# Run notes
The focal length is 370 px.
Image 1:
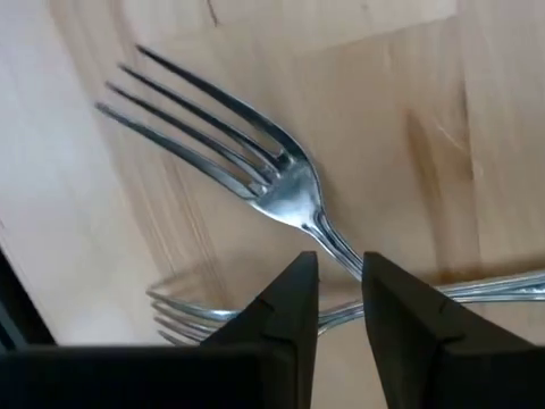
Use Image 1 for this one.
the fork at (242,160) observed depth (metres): 0.123
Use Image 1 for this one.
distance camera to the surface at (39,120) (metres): 0.140
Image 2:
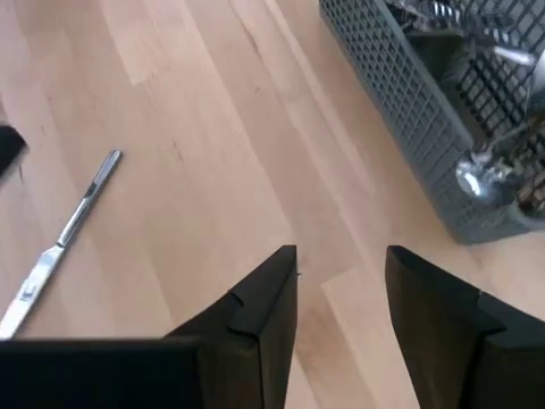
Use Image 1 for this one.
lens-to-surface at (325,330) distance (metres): 0.139
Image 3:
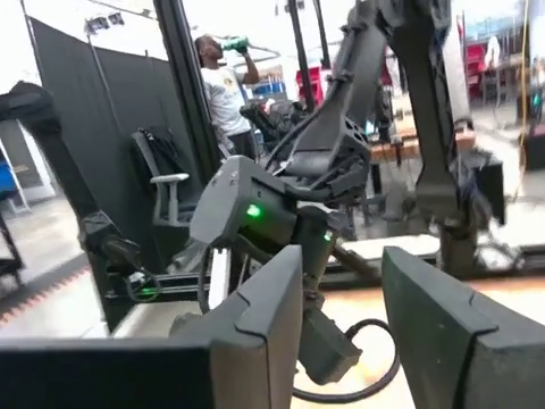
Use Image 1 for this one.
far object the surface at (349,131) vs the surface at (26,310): surface at (26,310)
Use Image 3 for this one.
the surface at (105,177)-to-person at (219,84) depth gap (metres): 0.547
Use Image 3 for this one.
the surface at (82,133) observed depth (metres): 2.253
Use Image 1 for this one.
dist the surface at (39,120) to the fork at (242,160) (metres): 0.077
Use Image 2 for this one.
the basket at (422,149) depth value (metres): 0.307
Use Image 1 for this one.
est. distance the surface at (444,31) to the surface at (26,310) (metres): 0.201
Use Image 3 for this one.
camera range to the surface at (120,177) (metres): 2.590
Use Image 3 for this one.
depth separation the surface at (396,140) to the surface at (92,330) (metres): 0.380
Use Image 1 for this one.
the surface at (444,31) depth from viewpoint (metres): 0.098
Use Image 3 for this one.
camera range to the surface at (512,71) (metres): 4.377
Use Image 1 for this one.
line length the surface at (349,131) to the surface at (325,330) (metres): 0.075
